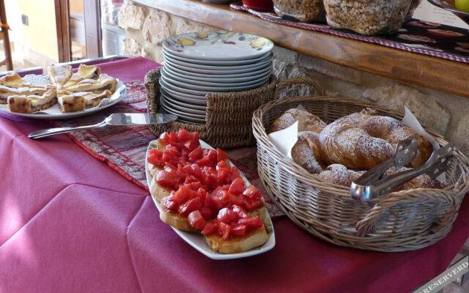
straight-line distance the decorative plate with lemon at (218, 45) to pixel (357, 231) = 1.9ft
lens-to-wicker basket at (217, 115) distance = 4.5ft
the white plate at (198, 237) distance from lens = 3.6ft
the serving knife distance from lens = 4.6ft
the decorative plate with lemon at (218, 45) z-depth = 5.0ft
